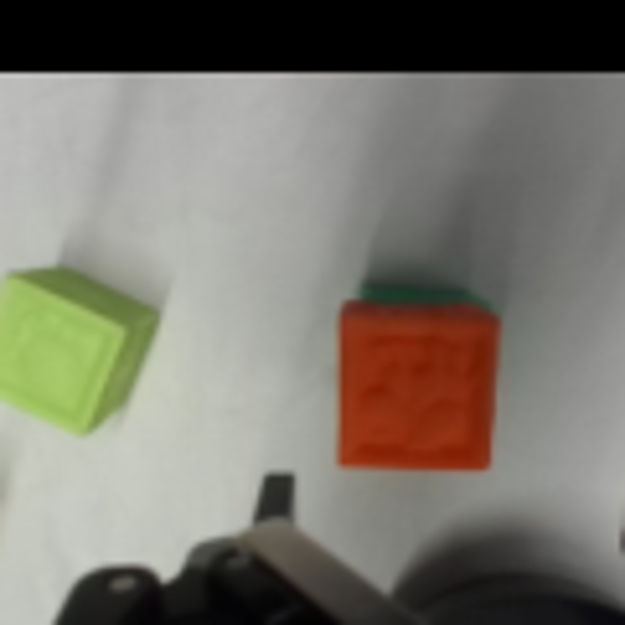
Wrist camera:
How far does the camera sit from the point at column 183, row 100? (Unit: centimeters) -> 30.8 cm
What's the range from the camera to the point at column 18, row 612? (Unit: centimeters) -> 34.5 cm
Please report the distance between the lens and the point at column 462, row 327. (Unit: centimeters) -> 21.3 cm
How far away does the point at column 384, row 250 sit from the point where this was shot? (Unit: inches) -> 12.2 in
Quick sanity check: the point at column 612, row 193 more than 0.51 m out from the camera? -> Nope
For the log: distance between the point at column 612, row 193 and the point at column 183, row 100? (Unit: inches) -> 8.1 in
